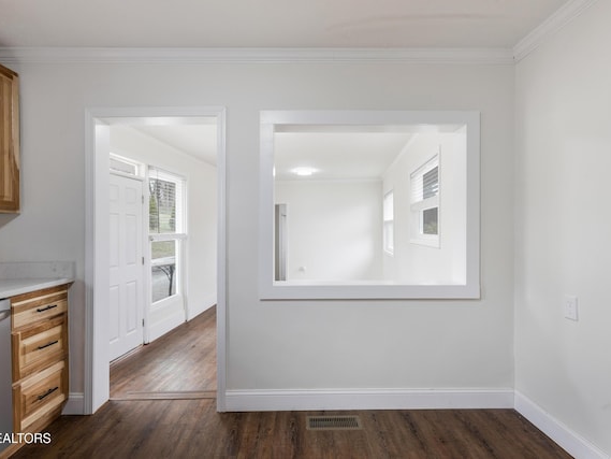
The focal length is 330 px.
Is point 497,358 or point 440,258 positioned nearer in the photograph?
point 497,358

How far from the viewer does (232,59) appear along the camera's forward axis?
227cm

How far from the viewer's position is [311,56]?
2271mm

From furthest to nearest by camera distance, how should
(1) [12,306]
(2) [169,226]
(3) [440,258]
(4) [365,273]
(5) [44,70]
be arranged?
(4) [365,273] → (2) [169,226] → (3) [440,258] → (5) [44,70] → (1) [12,306]

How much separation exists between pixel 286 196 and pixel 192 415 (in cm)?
568

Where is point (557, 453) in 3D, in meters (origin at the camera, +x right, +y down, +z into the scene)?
(1.43, 1.26, 1.89)

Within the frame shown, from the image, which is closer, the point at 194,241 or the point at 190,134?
the point at 190,134

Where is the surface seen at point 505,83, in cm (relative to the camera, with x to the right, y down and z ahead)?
(140, -102, 233)

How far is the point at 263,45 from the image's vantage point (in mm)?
2205

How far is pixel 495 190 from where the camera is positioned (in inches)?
92.1

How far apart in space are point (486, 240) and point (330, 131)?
136 cm

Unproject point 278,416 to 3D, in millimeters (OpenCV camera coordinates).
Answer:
(-183, 1265, 2225)

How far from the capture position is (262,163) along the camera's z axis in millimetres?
2295

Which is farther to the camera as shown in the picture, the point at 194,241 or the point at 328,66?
the point at 194,241

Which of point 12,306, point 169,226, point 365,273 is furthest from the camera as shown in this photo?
point 365,273

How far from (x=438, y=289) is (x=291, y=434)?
1.36m

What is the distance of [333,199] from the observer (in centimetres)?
745

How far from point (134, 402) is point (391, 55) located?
3097 millimetres

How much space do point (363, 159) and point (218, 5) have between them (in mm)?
3849

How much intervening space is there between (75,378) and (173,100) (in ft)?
6.74

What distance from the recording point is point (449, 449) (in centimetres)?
191

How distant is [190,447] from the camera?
1.91m

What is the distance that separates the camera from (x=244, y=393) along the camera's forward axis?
2288 mm
